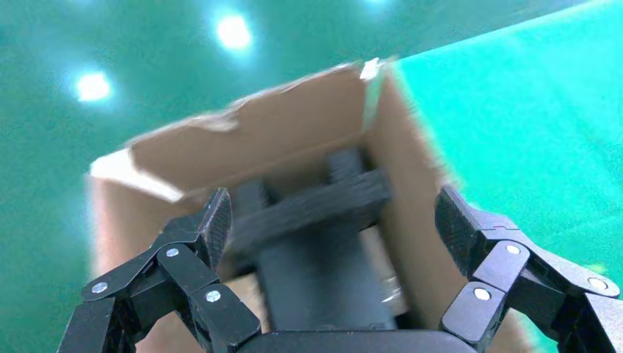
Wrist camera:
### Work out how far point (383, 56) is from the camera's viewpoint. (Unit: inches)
19.5 inches

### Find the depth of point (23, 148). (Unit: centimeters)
49.0 centimeters

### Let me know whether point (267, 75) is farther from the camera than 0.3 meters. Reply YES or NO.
YES

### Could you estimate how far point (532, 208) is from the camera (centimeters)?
42.9 centimeters

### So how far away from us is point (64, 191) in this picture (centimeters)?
47.2 centimeters

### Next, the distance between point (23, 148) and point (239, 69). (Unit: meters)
0.357 meters

